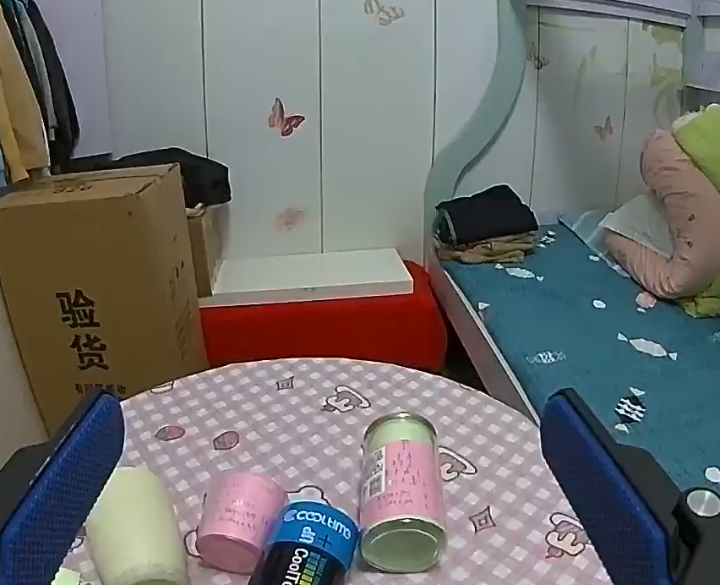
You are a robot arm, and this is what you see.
> In this picture, how far from the camera is the surface at (x=420, y=497)? Reply in plain English.
The surface at (x=420, y=497) has a depth from the camera of 38 cm.
> For this image, determine the depth of the surface at (x=581, y=206). Reply in plain English.
The range from the camera to the surface at (x=581, y=206) is 196 cm.
> Quick one: depth of the surface at (x=255, y=427)? Reply in plain English.
The z-distance from the camera to the surface at (x=255, y=427) is 56 cm.
> Next: the surface at (x=651, y=24) or the surface at (x=34, y=277), which is closer to the camera? Reply in plain English.
Of the surface at (x=651, y=24) and the surface at (x=34, y=277), the shallower in depth is the surface at (x=34, y=277).
> What's the z-distance of the surface at (x=215, y=83) from the camera? Reply in plain English.
Measured from the camera, the surface at (x=215, y=83) is 162 cm away.
